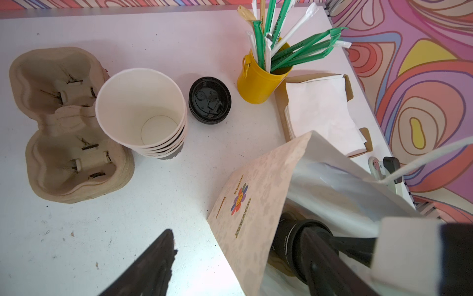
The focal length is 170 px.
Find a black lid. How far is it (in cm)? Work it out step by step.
Position in the image: (209, 94)
Edges: (209, 77), (209, 124)
Apparent size = 124 - 77 = 47 px
Physical size ≈ 9.5 cm
Depth = focal length * physical size / apparent size = 170 * 9.5 / 47 = 34.4 cm
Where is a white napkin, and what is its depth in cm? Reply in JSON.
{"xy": [316, 110], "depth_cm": 42.8}
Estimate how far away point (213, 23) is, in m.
0.452
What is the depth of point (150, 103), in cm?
24.7
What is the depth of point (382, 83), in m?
0.559
